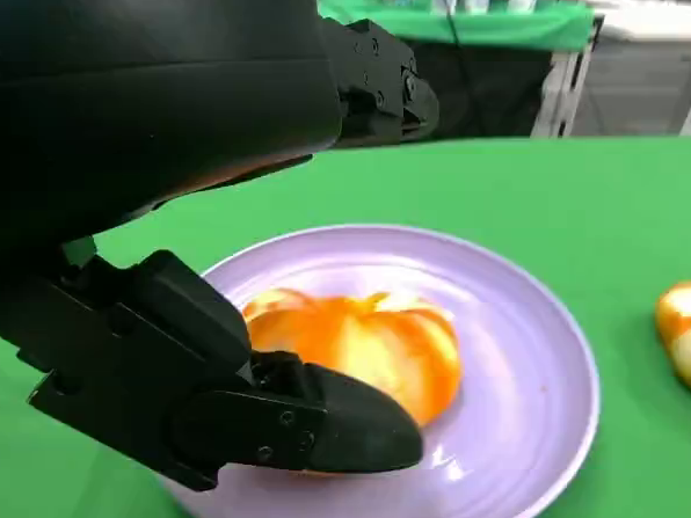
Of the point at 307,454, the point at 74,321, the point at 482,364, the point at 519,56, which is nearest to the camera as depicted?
the point at 74,321

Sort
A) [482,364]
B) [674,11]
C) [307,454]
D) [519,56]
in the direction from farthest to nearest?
[674,11] → [519,56] → [482,364] → [307,454]

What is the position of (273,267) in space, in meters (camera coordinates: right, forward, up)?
(-0.043, 0.275, -0.005)

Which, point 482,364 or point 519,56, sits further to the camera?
point 519,56

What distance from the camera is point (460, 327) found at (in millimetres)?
242

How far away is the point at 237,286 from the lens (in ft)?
0.85

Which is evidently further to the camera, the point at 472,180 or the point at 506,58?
the point at 506,58

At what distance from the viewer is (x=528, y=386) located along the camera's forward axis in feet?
0.67

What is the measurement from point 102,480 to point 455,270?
0.662ft

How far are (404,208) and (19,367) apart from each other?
0.28m

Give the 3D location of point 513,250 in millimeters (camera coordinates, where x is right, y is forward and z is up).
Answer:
(118, 320, 6)

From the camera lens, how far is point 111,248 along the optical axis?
32.9 cm

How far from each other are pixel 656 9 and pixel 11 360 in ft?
4.84

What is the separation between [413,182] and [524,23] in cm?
60.5

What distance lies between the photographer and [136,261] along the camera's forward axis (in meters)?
0.31

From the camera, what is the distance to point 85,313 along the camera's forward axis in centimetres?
8.0

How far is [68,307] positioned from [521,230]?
0.32 meters

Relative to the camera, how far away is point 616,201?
377 mm

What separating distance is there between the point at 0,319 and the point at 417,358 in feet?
0.44

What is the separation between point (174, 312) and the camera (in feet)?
0.29

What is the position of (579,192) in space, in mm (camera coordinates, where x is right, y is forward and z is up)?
(202, 392, 57)

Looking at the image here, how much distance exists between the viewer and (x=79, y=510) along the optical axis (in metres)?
0.17
